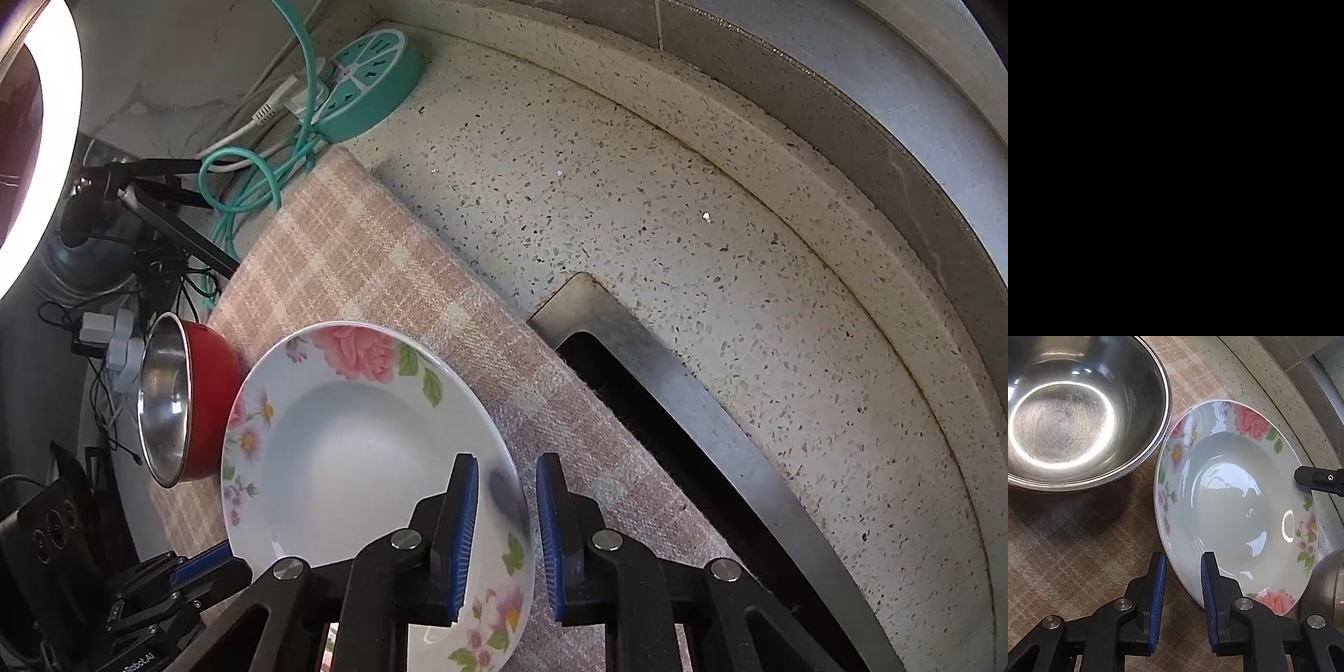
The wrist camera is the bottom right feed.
(1) What's the distance between pixel (1104, 575) and the large steel bowl near (1062, 396)? Reply in plain English.
Solution: The distance from pixel (1104, 575) to the large steel bowl near (1062, 396) is 115 mm.
(2) Which is closer: pixel (1294, 412), pixel (1145, 454)? Reply in plain English.
Solution: Of pixel (1294, 412) and pixel (1145, 454), the lower depth value goes to pixel (1145, 454).
(3) For this image, determine the depth of pixel (1302, 376). Reply in plain English.
Solution: The photo places pixel (1302, 376) at a depth of 296 mm.
(4) Is the distance from the camera to pixel (1104, 575) smaller than the distance from the camera to pixel (1328, 627)? Answer yes or no.
Solution: no
(5) How far away from the viewer does the large steel bowl near (1062, 396) sit? Reply in plain English.
Solution: The distance between the lens and the large steel bowl near (1062, 396) is 126 mm.
(6) distance from pixel (1145, 454) to pixel (1302, 376)? Reply in plain English.
Solution: In the real scene, pixel (1145, 454) and pixel (1302, 376) are separated by 339 mm, point to point.
(7) Find the depth of pixel (1090, 457). Reply in plain English.
Solution: The camera is separated from pixel (1090, 457) by 133 mm.
